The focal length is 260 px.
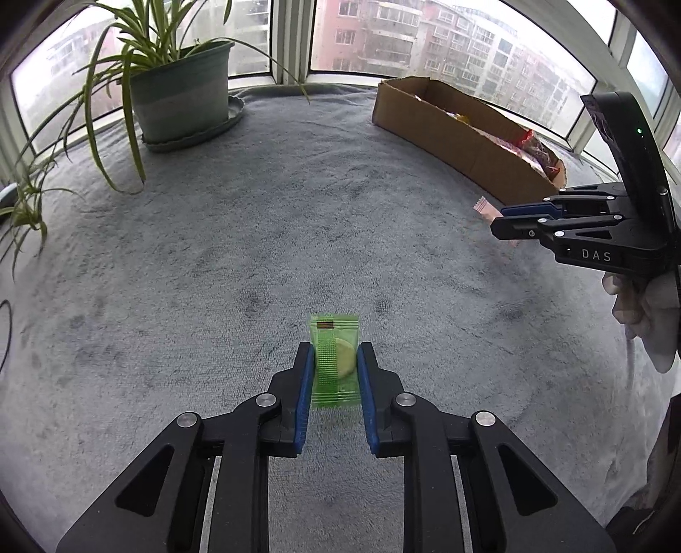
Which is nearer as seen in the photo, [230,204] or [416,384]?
[416,384]

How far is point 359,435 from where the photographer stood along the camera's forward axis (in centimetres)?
12.8

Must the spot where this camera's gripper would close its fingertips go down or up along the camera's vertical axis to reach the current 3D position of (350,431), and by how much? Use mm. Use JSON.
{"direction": "down", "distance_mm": 48}

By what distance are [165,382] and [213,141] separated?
268 mm

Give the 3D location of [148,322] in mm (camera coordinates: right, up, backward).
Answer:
(-128, -27, -145)

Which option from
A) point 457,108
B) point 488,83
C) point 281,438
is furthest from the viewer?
point 488,83

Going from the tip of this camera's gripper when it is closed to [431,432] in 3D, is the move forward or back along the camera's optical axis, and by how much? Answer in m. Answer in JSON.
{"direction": "back", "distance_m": 0.068}

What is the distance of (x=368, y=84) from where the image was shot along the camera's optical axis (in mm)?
376

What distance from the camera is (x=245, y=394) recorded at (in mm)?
133

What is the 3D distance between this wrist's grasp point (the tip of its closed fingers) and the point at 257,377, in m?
0.049

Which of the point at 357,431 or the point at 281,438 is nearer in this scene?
the point at 281,438

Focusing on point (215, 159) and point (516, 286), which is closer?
point (516, 286)

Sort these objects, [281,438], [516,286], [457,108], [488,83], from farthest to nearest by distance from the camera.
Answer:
[488,83] → [457,108] → [516,286] → [281,438]

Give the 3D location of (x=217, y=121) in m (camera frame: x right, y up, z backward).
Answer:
(-0.146, 0.200, -0.256)

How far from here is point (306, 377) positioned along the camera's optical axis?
0.094 m

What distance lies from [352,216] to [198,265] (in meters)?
0.126

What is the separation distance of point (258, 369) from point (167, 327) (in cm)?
6.9

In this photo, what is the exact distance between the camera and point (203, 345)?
0.144m

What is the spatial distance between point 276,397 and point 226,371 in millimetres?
76

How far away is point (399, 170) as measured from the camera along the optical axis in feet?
0.825

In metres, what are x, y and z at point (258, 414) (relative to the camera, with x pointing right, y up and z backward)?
(-0.024, -0.040, -0.070)

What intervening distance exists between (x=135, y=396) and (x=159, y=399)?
0.020 meters

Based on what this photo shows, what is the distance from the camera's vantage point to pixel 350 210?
0.695 feet

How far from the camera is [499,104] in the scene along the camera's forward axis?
44.0 centimetres

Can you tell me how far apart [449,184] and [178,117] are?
0.313m

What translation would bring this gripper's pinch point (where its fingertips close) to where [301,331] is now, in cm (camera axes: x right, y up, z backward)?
(-2.0, 0.5, -2.6)

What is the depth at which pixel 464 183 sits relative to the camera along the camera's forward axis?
259mm
